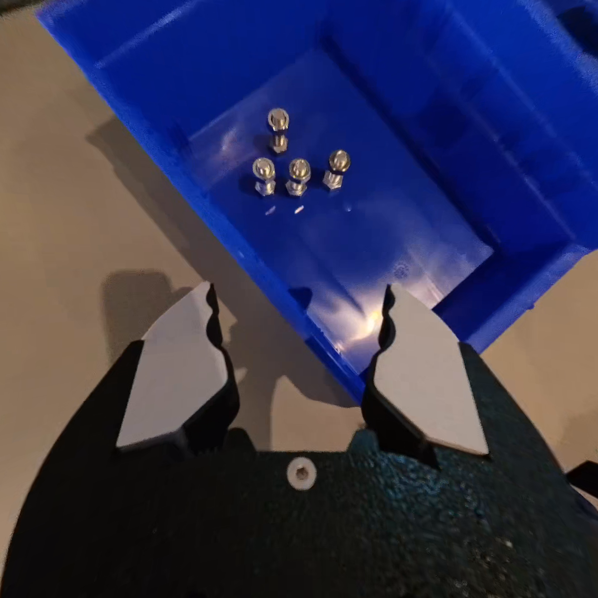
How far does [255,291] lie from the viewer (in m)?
0.22

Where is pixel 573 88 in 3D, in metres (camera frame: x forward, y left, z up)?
(0.143, -0.156, 0.120)

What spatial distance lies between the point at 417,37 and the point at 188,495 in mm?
283

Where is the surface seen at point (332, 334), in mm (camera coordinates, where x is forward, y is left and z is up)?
(222, -29, -31)

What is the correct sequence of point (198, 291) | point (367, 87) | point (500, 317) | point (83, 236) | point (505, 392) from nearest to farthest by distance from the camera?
point (505, 392) < point (198, 291) < point (500, 317) < point (83, 236) < point (367, 87)

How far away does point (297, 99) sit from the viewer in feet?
0.75

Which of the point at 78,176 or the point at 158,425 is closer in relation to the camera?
the point at 158,425

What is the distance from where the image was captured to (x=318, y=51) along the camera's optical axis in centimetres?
23.2

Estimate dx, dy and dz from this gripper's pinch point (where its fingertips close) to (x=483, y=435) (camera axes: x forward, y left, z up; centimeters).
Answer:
(-8.4, -4.4, -4.2)

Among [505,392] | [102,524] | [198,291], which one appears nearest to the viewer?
[102,524]

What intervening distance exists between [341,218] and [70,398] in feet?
0.89

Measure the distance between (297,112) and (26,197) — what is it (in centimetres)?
23.8

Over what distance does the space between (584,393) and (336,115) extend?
35.3cm

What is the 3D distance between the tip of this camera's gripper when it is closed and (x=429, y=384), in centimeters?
8.8

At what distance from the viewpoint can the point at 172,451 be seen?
0.187 feet

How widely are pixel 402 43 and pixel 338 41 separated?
0.07 metres

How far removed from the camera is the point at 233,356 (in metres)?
0.08

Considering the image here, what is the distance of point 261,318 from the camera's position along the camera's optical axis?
0.22 meters

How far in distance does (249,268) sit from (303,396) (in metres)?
0.14

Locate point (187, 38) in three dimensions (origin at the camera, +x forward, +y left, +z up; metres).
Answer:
(0.160, 0.071, 0.166)

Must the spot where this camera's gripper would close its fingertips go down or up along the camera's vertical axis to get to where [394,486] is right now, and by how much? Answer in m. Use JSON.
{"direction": "down", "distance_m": 0.045}

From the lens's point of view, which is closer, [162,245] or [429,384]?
[429,384]

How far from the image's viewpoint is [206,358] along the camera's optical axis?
0.08 meters

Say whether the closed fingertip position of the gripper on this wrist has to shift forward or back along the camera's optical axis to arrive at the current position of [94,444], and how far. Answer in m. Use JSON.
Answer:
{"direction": "back", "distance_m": 0.086}

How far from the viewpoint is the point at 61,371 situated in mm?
201

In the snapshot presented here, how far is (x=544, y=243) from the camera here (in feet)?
0.67

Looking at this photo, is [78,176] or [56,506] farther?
[78,176]
